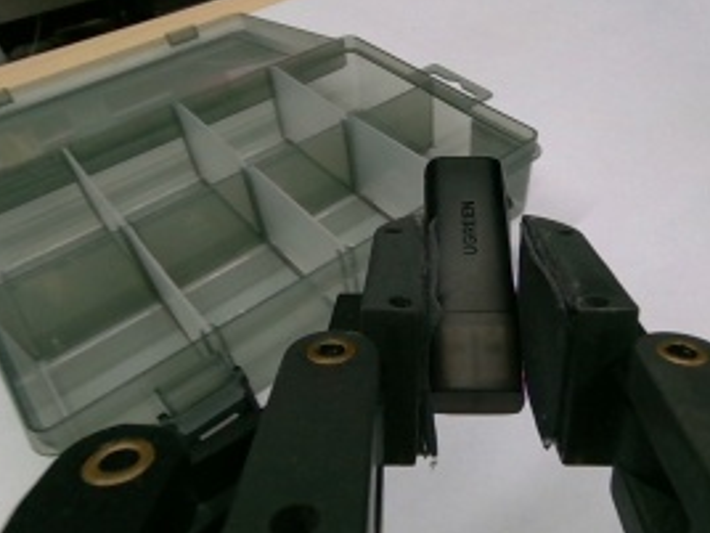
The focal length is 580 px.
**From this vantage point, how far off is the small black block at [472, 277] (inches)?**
About 4.0in

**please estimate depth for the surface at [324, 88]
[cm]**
About 30.7cm

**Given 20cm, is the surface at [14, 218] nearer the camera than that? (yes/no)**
No

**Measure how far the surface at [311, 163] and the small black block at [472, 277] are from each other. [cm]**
About 15.9cm

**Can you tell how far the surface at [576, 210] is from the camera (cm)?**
About 25.0cm

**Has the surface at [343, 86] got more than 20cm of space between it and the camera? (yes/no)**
Yes

